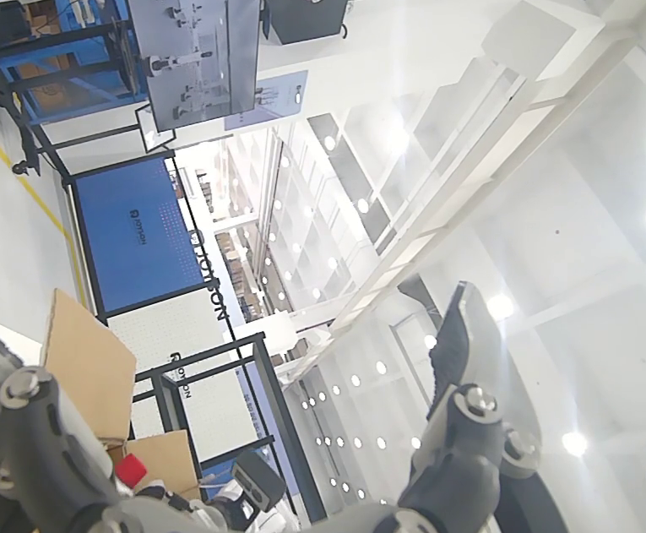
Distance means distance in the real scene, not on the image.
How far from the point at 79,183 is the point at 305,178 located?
283.1cm

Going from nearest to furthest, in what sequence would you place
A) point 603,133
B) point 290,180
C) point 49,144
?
1. point 49,144
2. point 603,133
3. point 290,180

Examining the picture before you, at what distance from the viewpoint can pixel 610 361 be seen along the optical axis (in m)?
4.36

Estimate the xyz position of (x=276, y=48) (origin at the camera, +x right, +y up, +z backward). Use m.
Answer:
(-0.358, 1.714, -3.144)

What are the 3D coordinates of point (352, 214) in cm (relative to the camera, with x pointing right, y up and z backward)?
(37.9, 68.6, -544.2)

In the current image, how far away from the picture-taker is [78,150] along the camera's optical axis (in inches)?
131.28

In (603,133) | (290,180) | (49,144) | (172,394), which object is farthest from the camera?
(290,180)

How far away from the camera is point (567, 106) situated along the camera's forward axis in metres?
4.06

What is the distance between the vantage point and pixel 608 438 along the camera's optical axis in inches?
175.93

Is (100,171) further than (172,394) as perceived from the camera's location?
Yes

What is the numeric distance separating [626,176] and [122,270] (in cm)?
455.1

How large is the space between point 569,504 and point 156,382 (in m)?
5.12

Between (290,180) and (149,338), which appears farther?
(290,180)

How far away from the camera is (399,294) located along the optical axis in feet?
19.90

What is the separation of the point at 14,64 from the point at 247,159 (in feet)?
9.96

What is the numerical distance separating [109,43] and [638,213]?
4.54 meters

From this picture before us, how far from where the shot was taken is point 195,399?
3.10m

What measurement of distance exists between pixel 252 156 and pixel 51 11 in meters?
2.94

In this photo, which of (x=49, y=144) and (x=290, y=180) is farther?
(x=290, y=180)

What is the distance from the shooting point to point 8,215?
2.12 metres

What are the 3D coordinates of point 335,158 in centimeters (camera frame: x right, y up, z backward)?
(15.6, 136.8, -521.5)

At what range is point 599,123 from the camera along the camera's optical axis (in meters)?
3.98

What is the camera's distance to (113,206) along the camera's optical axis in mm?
3526
